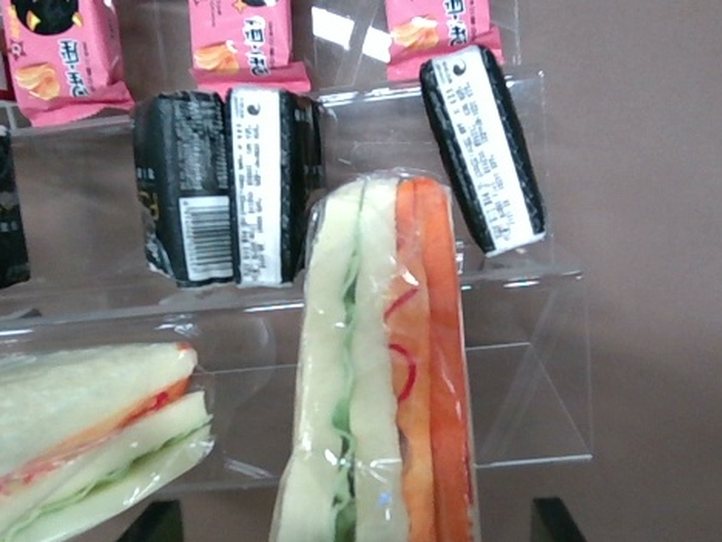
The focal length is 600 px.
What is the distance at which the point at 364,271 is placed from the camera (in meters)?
0.18

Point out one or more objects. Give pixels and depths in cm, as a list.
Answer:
- upright sandwich [378,439]: 15.3 cm

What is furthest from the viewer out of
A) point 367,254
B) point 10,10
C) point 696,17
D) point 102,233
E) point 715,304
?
point 102,233

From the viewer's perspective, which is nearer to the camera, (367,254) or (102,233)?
(367,254)

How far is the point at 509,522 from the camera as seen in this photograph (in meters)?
0.39

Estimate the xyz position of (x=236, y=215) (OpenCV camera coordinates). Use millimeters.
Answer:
(-47, -21, 230)

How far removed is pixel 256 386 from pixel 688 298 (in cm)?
27.6

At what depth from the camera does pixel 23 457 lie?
190 mm

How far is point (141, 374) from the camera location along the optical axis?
0.707ft

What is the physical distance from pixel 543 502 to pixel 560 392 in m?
0.25

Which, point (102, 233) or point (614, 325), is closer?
point (614, 325)

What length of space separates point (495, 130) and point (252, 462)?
285 mm

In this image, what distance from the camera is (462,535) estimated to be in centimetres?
14.2

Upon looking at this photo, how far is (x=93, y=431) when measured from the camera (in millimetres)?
203

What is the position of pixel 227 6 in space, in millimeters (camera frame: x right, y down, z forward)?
(-63, -125, 292)

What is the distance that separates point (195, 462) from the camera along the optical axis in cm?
23.0

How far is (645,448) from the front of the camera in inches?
14.41

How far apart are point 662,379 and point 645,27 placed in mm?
209
